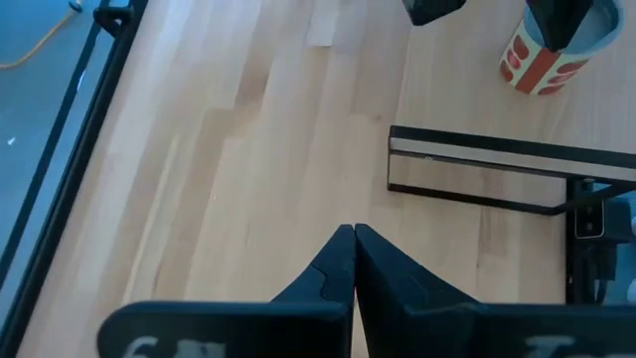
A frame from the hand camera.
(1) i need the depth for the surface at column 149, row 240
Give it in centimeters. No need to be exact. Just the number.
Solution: 48
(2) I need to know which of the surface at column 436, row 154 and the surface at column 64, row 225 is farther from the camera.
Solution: surface at column 64, row 225
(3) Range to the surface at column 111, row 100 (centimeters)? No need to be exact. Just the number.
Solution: 57
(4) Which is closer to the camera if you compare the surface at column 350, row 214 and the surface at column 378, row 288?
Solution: surface at column 378, row 288
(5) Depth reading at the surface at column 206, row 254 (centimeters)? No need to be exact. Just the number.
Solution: 46
